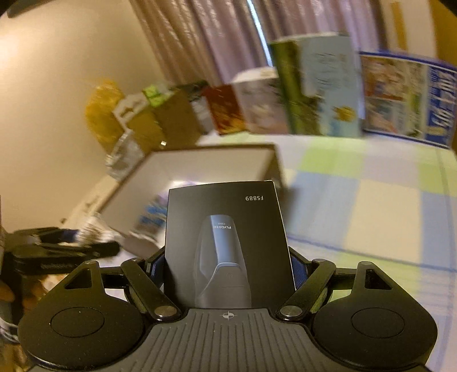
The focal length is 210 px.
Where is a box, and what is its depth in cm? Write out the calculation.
Pixel: (226, 243)
Edges: (165, 243), (288, 247)
Span in pixels = sqrt((288 - 165)**2 + (247 - 243)**2) = 123 px
True span ~ 7.6 cm
Depth = focal length * true span / span in pixels = 210 * 7.6 / 123 = 13.0 cm
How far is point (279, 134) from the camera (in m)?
0.593
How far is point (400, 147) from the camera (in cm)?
39.4
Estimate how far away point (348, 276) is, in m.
0.077
